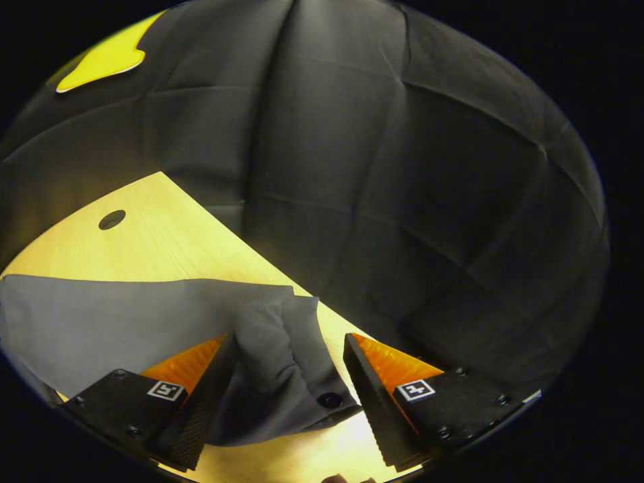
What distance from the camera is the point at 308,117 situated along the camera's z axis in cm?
41.5

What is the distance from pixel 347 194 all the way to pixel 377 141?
0.157 m

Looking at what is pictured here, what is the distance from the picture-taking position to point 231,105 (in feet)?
1.160

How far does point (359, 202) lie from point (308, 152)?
18.1 centimetres

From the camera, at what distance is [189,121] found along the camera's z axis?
303 millimetres

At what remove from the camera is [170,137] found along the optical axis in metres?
0.295

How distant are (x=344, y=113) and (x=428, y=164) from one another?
219mm

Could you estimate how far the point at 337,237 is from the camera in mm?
565

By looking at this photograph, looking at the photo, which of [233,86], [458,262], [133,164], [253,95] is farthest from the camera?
[458,262]

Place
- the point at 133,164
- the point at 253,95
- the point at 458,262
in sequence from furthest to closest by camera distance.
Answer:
the point at 458,262, the point at 253,95, the point at 133,164

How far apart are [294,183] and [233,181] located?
0.547 ft

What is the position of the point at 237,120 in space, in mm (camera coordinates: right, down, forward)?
(-181, -324, 399)

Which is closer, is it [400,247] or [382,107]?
[382,107]

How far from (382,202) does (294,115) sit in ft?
1.021

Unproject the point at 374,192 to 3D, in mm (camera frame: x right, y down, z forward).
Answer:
(124, -126, 477)

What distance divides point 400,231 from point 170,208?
1.650 feet

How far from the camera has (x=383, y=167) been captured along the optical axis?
440 millimetres

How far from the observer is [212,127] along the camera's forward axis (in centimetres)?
36.2

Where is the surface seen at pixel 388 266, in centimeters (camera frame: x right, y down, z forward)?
(18.2, 7.6, 56.5)

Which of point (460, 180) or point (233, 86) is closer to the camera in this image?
point (233, 86)

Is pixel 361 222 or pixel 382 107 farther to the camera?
pixel 361 222

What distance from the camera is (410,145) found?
397 millimetres

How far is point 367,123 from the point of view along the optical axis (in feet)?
1.289
